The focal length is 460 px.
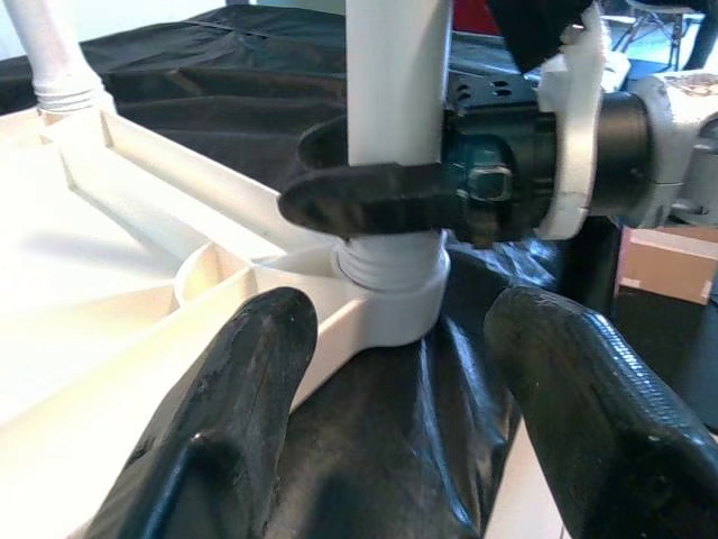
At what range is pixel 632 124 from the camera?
15.2 cm

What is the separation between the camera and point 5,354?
0.549ft

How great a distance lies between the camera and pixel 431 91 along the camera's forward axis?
0.149 m

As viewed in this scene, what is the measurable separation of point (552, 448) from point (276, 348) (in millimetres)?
50

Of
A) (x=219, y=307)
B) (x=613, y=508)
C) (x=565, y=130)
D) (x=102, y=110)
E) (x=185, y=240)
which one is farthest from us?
(x=102, y=110)

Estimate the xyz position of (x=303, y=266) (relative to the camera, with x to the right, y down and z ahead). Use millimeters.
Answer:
(-26, -1, 193)

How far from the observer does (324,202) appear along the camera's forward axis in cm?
15.5

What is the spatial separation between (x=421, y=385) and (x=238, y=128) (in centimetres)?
25.2

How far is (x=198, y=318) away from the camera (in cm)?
17.0

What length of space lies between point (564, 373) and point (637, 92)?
0.132 meters

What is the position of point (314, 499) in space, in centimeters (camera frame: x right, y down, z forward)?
(-1.7, 7.7, 15.4)

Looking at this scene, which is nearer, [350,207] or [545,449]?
[545,449]

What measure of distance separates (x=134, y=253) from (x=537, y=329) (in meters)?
0.205

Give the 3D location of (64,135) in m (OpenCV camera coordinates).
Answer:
(-0.203, -0.091, 0.305)

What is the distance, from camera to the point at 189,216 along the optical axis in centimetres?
24.4

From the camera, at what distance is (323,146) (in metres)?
0.192

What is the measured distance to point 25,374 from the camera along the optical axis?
0.163 meters

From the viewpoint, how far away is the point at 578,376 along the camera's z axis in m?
0.068

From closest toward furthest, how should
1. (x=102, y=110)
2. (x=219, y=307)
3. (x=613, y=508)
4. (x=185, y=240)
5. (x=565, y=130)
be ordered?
1. (x=613, y=508)
2. (x=565, y=130)
3. (x=219, y=307)
4. (x=185, y=240)
5. (x=102, y=110)

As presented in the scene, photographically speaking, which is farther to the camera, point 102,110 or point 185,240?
point 102,110

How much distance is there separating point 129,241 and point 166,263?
3.2 cm

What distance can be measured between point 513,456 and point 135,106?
1.300 feet

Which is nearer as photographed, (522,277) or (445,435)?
(445,435)
